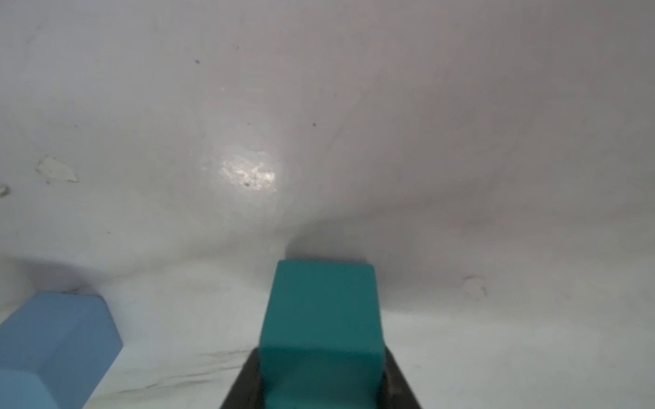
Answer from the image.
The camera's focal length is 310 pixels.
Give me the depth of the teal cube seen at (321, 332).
80 millimeters or so.

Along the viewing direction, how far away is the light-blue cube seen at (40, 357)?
104 millimeters.

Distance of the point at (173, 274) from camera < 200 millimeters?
Yes.

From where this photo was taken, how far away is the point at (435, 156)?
84 millimeters.

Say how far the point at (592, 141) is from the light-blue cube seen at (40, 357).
I'd say 175 millimeters.

